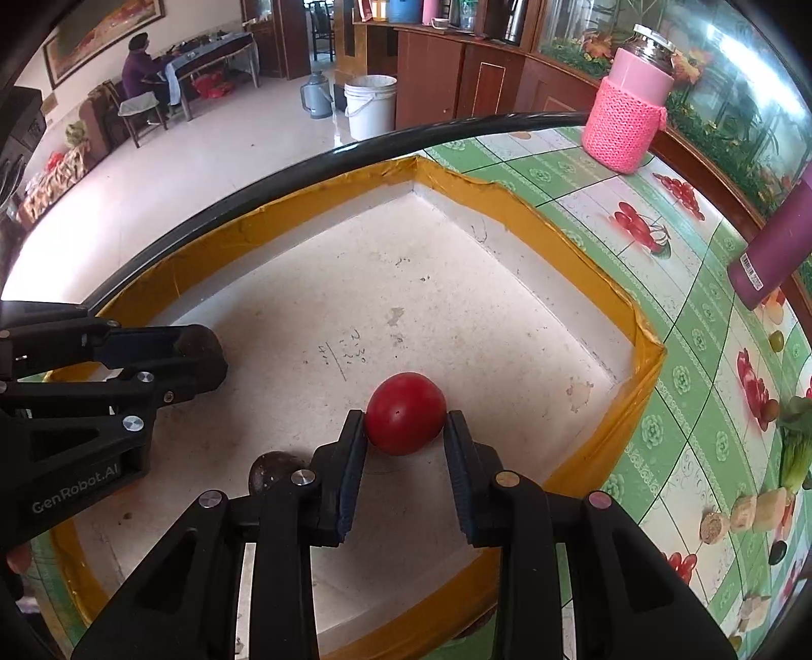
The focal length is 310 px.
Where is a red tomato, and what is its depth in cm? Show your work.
Location: (406, 413)
Endpoints: (373, 445), (434, 384)
Size in the image = sqrt((434 - 373)**2 + (445 - 384)**2) = 86 px
Actual size ~ 3.2 cm
Depth = focal length * actual size / size in the image = 310 * 3.2 / 86 = 11.5 cm
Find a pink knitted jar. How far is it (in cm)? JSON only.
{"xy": [630, 122], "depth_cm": 19.5}
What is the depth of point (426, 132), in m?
0.232
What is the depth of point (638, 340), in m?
0.111
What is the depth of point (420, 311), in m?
0.156
